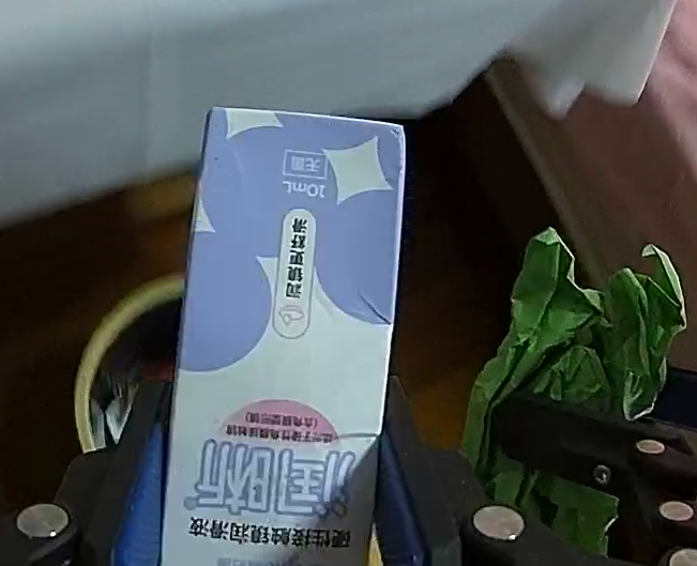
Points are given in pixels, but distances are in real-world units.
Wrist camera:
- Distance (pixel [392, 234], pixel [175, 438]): 49 millimetres
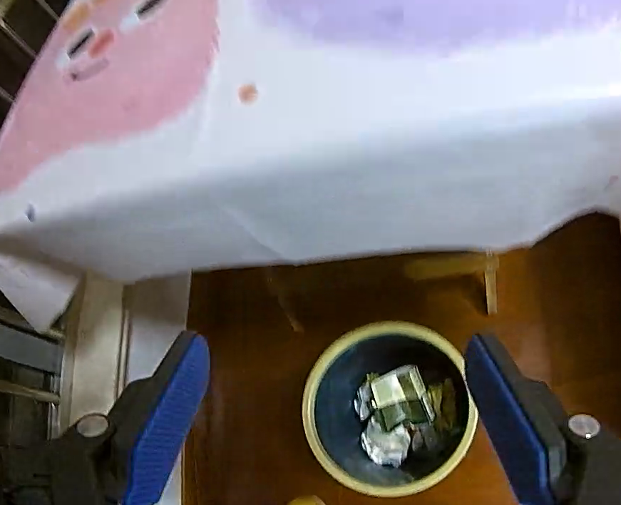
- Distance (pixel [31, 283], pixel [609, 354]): 920 millimetres
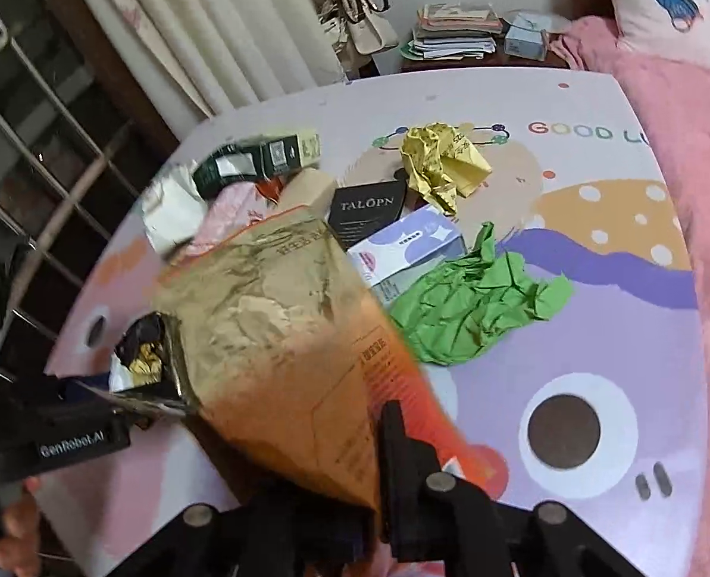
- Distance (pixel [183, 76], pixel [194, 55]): 51 millimetres
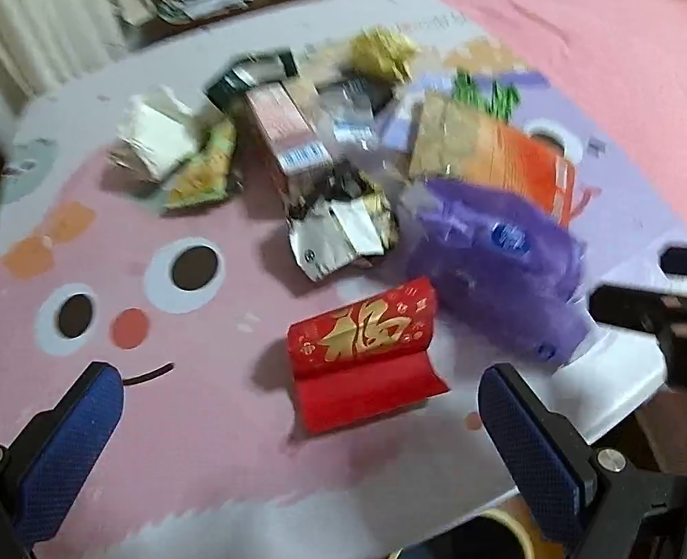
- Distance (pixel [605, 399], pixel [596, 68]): 739 millimetres
